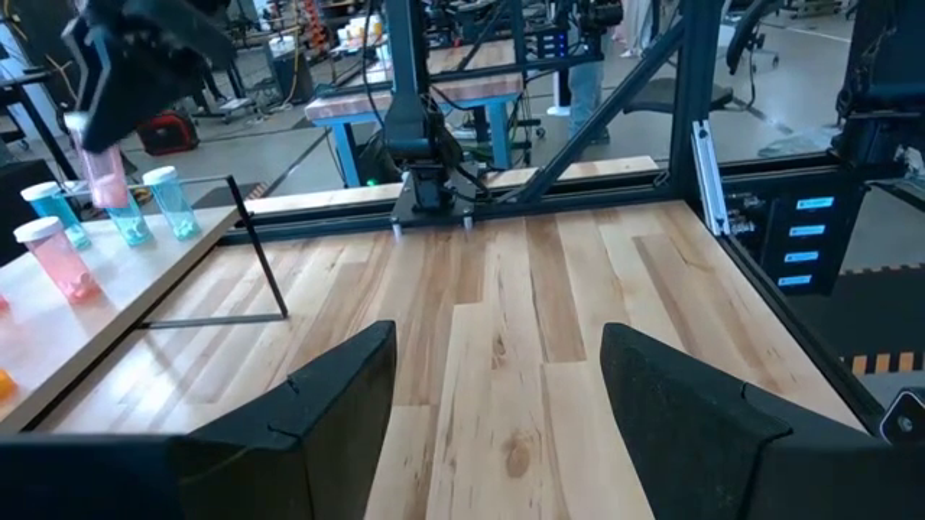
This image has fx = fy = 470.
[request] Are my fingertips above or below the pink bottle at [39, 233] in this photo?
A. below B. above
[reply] A
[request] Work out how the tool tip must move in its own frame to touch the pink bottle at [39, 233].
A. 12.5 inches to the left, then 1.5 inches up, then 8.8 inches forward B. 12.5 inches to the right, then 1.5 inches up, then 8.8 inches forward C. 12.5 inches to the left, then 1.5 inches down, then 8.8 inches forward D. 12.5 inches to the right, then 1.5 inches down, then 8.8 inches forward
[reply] C
